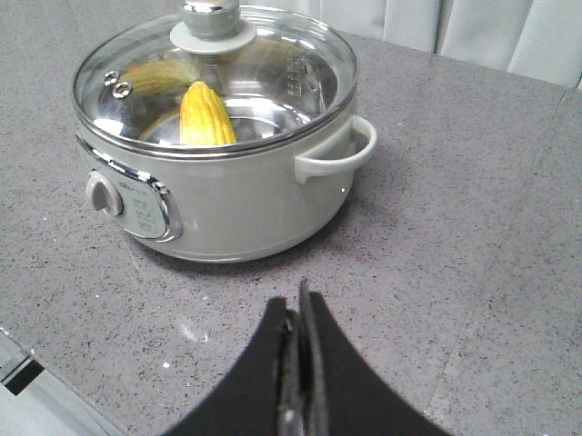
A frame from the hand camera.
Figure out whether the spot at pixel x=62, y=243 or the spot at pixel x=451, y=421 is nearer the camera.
Going with the spot at pixel x=451, y=421.

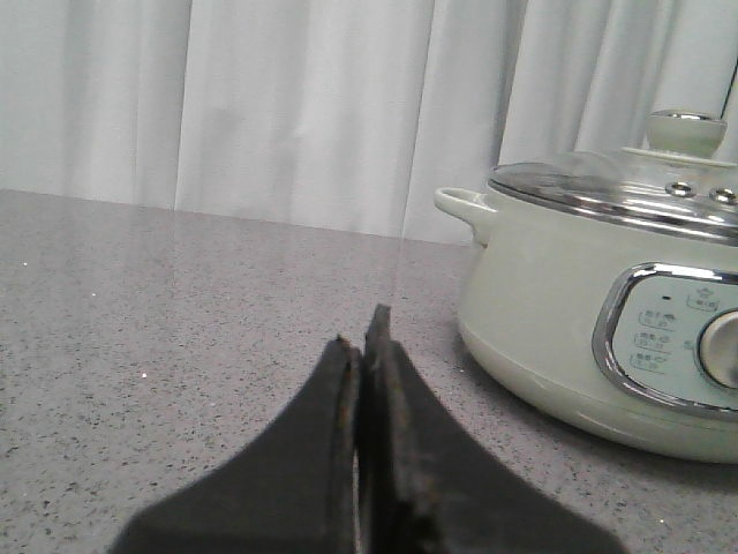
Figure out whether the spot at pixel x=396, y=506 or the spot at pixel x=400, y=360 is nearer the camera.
Going with the spot at pixel x=396, y=506.

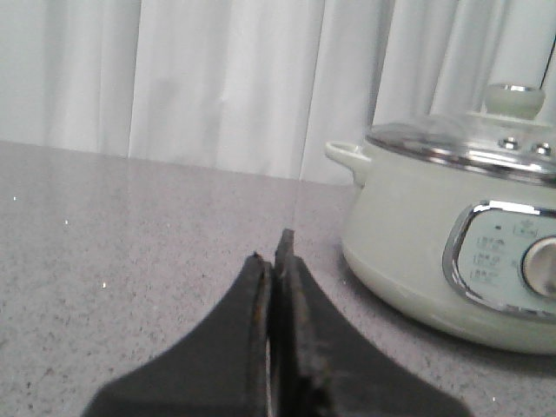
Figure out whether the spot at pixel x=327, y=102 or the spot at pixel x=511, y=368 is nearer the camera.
Going with the spot at pixel x=511, y=368.

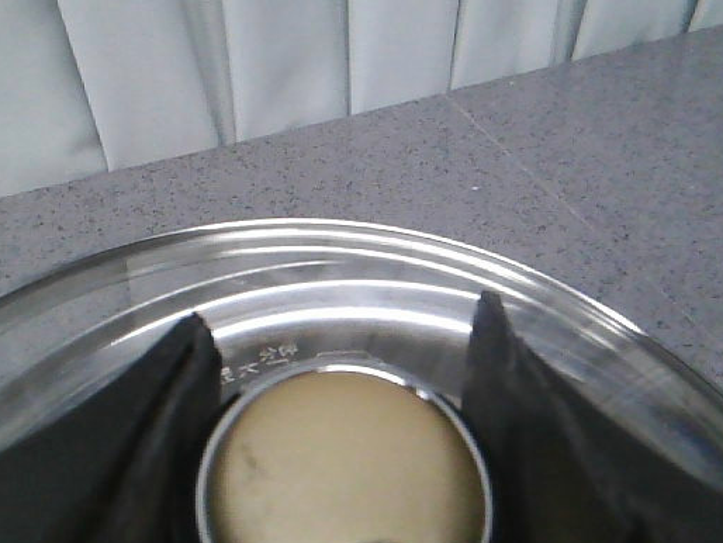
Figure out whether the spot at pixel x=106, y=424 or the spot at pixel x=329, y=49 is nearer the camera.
Going with the spot at pixel x=106, y=424.

